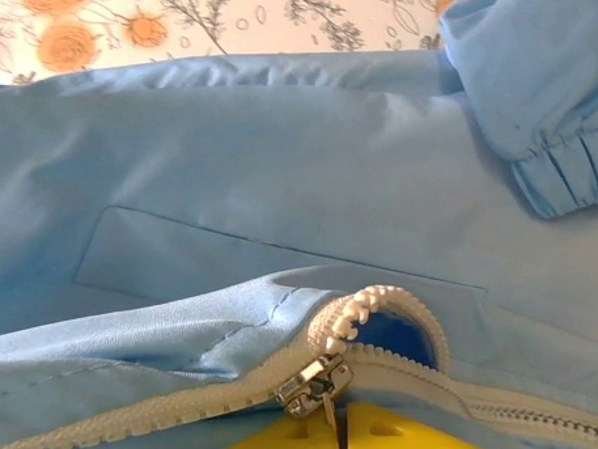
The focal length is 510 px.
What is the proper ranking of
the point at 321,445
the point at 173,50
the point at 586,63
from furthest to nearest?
1. the point at 173,50
2. the point at 586,63
3. the point at 321,445

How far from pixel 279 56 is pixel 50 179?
0.370ft

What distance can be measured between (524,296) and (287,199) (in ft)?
0.33

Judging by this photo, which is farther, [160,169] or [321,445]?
[160,169]

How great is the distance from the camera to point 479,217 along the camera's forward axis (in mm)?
205

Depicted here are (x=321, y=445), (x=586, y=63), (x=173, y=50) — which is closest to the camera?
(x=321, y=445)

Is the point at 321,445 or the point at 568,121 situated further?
the point at 568,121

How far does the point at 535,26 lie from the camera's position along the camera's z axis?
19.9 centimetres

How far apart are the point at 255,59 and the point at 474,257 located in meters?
0.13

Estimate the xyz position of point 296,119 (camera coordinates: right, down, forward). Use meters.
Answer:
(-0.001, -0.044, 0.219)

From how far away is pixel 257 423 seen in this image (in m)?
0.09

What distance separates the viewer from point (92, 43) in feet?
0.84

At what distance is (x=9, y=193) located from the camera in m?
0.20

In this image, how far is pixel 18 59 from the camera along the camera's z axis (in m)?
0.25

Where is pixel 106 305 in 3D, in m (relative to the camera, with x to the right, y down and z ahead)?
(-0.071, 0.030, 0.196)

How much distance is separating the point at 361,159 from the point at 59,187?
11.9 centimetres

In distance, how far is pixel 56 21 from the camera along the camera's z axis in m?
0.26

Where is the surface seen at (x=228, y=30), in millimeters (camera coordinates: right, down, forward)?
(-35, -96, 258)

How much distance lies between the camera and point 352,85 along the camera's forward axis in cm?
22.7

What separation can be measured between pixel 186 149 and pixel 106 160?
0.101 feet

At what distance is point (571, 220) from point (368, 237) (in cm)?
8.5

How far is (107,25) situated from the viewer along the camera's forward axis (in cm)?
25.8
